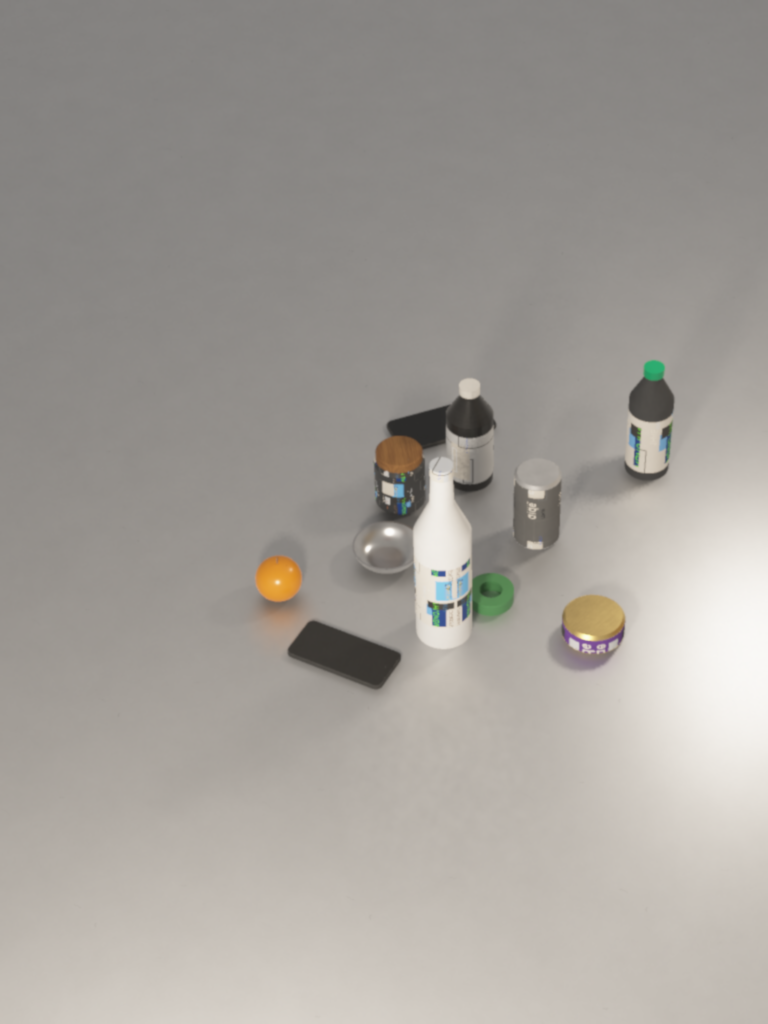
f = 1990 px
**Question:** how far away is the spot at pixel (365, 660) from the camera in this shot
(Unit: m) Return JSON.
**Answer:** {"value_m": 2.67}

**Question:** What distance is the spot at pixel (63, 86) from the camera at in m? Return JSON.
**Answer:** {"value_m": 3.77}

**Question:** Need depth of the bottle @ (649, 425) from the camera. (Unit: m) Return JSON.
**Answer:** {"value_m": 2.85}

